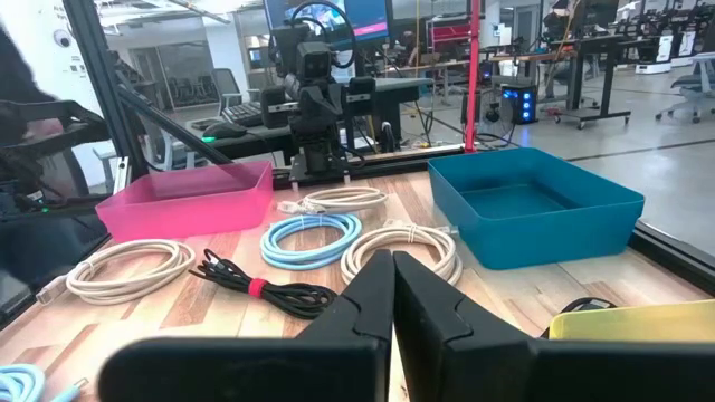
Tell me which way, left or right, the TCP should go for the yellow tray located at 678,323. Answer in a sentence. Relative to the gripper, the yellow tray located at 678,323 is on the right.
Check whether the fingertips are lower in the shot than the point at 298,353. No.
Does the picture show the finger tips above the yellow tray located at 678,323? Yes.
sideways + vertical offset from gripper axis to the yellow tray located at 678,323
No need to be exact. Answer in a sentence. Aligning the claw with the yellow tray located at 678,323 in the end effector's frame takes 8 in to the right and 4 in down.
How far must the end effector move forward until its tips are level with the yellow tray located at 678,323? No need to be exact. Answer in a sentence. The approach depth from the fingertips to the yellow tray located at 678,323 is about 4 in.
